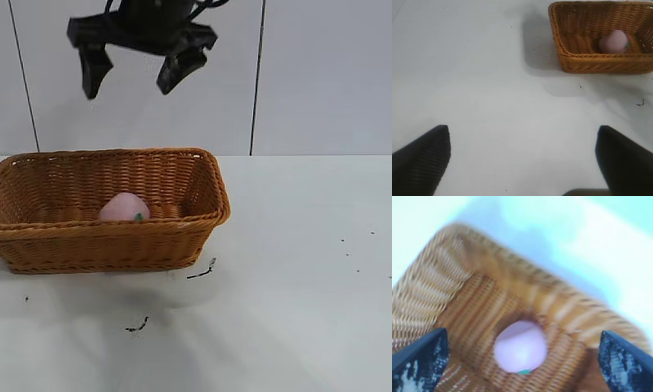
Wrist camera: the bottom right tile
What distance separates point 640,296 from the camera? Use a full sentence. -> The camera sees point 640,296 at a depth of 13 inches.
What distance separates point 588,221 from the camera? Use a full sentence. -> The camera sees point 588,221 at a depth of 15 inches.
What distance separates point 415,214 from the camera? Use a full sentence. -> The camera sees point 415,214 at a depth of 15 inches.
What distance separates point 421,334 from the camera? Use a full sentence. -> The camera sees point 421,334 at a depth of 13 inches.
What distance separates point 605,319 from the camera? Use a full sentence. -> The camera sees point 605,319 at a depth of 10 inches.
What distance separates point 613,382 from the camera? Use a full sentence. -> The camera sees point 613,382 at a depth of 4 inches.
